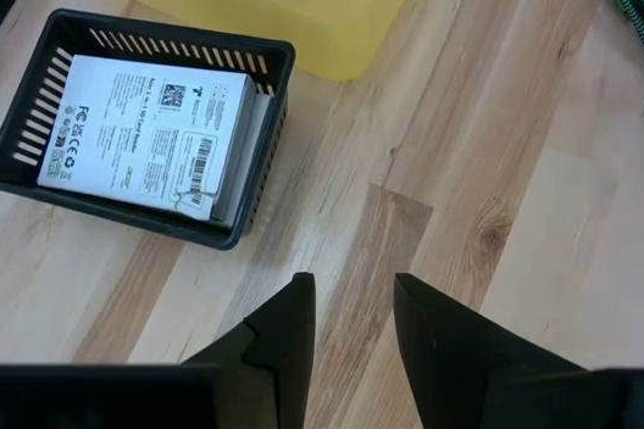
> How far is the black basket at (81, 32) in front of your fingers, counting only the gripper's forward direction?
Something like 16.6 cm.
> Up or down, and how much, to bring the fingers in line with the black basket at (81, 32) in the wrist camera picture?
You need 8.4 cm up.
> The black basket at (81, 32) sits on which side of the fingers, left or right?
Left, no doubt.
